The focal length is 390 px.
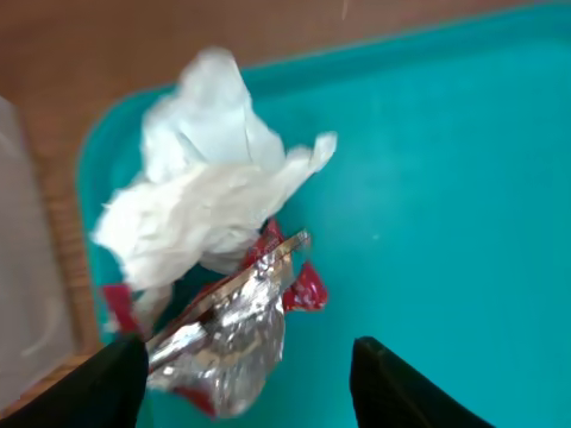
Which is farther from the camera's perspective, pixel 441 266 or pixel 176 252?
pixel 441 266

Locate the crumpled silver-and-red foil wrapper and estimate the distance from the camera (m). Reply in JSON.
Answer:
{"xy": [224, 339], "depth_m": 0.178}

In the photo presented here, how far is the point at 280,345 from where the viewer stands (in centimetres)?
19.0

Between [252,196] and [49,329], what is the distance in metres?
0.130

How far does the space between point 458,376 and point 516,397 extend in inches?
1.22

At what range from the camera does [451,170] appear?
0.717 feet

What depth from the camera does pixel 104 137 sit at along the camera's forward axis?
209 mm

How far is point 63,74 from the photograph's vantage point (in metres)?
0.225

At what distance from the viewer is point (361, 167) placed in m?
0.219

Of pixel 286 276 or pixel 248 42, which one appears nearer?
pixel 286 276

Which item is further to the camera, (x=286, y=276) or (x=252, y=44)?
(x=252, y=44)

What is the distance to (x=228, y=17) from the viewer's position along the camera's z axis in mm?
225

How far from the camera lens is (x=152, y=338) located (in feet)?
0.584

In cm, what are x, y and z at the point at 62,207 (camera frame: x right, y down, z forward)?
(-13.6, -0.4, 22.3)

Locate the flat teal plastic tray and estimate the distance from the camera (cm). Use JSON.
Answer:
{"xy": [487, 178], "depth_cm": 21.8}

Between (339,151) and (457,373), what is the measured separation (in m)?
0.136

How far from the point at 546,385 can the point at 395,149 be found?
148 millimetres

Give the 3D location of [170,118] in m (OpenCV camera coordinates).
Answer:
(-0.061, -0.051, 0.200)

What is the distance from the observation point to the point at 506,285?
216mm
